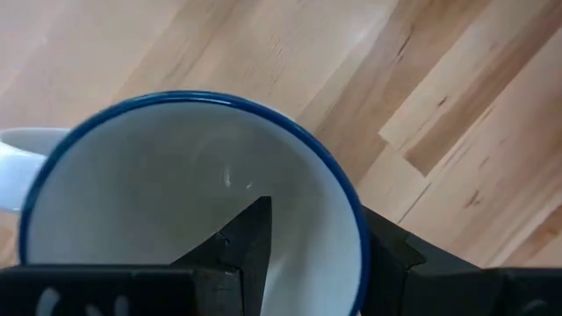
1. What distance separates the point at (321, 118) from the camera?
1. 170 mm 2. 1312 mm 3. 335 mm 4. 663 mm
1
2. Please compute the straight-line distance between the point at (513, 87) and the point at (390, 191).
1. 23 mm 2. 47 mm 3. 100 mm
3
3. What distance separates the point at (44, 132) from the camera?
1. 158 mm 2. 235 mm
1
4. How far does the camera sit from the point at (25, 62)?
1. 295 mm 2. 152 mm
2
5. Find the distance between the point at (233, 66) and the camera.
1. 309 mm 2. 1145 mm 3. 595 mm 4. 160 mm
4
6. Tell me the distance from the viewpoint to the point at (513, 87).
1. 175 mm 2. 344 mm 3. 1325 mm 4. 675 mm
1
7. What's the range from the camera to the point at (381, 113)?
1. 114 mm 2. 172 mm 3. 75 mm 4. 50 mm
2
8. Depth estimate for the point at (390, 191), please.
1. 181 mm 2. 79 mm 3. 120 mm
1
